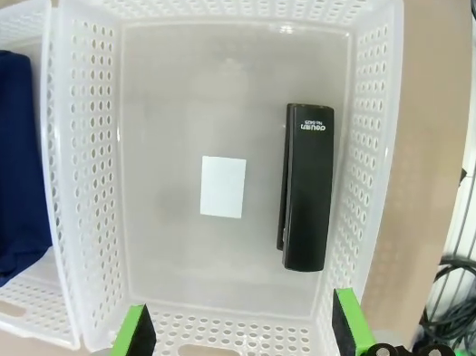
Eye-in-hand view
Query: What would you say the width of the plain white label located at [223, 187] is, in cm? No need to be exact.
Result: around 3 cm
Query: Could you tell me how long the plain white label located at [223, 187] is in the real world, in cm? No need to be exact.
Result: around 5 cm
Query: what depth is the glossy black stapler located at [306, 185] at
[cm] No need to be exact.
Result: around 22 cm
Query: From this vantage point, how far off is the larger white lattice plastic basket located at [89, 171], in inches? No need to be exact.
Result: around 9 in
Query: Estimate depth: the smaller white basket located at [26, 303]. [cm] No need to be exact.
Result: around 31 cm
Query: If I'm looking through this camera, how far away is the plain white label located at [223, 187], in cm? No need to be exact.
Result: around 27 cm
